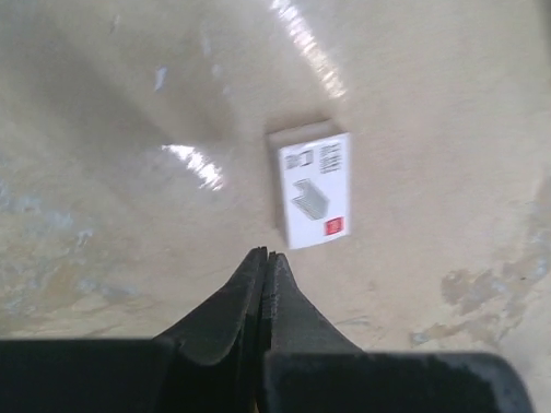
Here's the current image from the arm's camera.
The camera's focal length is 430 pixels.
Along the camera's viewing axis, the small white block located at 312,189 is 7.1 in out.
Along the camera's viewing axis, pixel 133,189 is 6.8 in out.
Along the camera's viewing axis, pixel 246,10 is 5.8 in out.
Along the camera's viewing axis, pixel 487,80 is 7.7 in out.
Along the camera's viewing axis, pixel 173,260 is 7.9 in out.
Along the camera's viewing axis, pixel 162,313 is 8.5 in out.
